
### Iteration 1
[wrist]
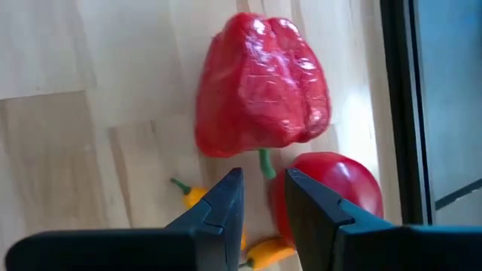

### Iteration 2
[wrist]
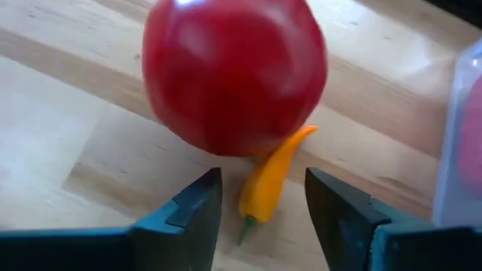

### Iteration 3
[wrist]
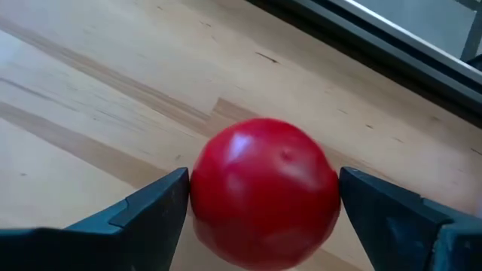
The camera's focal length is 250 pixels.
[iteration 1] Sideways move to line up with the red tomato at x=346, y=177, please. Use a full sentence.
With respect to the gripper tips, the lateral displacement of the red tomato at x=346, y=177 is 4.7 cm right.
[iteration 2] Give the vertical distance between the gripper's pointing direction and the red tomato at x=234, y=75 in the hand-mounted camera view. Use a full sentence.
In the eye-in-hand camera, the up/down gap between the gripper's aim and the red tomato at x=234, y=75 is 4.8 cm up.
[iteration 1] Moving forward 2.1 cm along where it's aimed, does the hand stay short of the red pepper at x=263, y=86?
No
